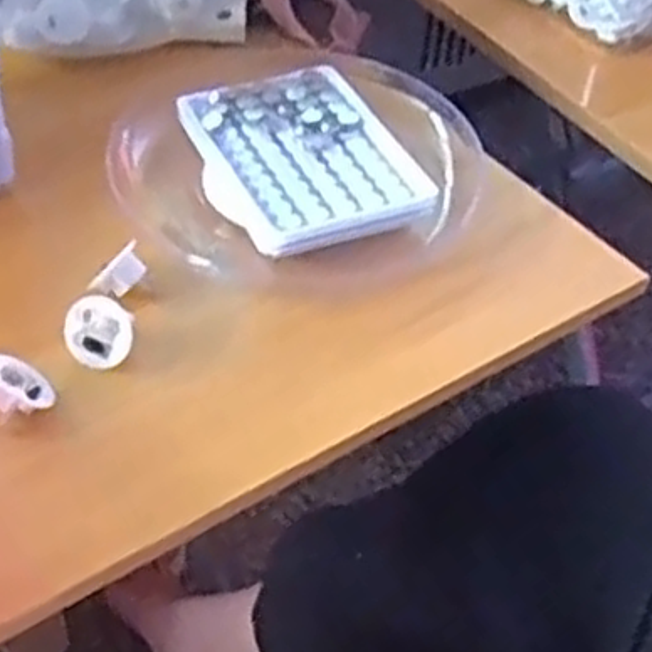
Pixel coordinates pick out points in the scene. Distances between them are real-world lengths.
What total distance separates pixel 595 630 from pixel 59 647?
1.968 feet

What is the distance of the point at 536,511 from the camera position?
56.1cm

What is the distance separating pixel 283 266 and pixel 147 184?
8.4cm

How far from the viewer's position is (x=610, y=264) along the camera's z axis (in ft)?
1.895

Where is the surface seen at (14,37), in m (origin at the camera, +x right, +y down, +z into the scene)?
(-0.186, -0.172, 0.647)

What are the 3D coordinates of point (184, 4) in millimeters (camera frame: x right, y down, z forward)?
(-86, -195, 665)

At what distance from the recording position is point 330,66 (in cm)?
64.3

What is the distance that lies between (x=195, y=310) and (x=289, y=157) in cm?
10.8

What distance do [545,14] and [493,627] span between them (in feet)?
1.509

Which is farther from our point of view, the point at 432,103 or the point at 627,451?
the point at 432,103

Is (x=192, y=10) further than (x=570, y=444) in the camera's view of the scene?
Yes

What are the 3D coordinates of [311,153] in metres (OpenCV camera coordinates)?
(-0.008, -0.092, 0.586)

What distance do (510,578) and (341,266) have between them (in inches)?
7.36

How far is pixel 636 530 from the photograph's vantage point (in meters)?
0.540

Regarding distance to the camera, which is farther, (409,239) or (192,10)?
(192,10)

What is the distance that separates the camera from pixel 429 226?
57.9cm

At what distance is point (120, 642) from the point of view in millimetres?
1017

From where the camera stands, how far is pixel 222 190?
22.57 inches

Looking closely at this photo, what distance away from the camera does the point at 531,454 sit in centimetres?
56.5

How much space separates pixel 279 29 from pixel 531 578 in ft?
1.200

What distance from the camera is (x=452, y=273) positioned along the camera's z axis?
57.0cm
